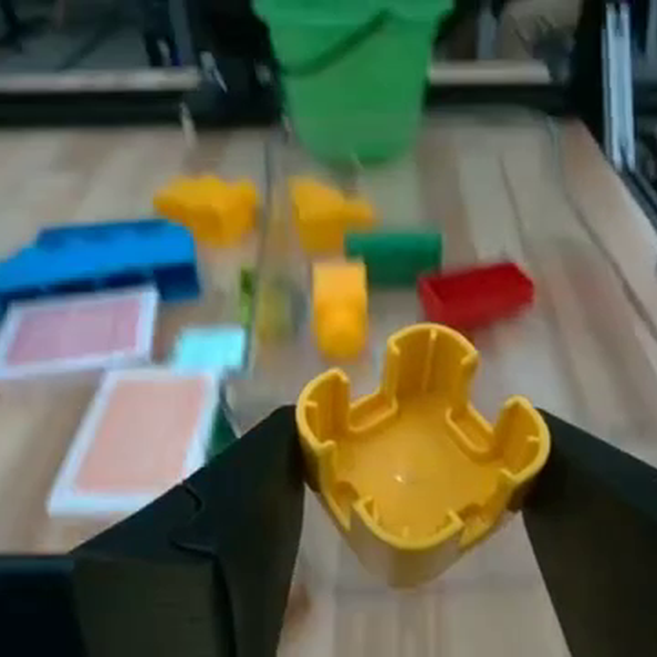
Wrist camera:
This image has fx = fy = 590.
<question>Across, is the green brick seen at 400,254 bigger than 2 inches?</question>
<answer>No.</answer>
<question>The green brick seen at 400,254 — how long is it?</question>
<answer>close to 2.3 inches</answer>
<question>From where the camera stands, is the green brick seen at 400,254 or the pink-backed paper card seen at 141,438 closer?</question>
<answer>the pink-backed paper card</answer>
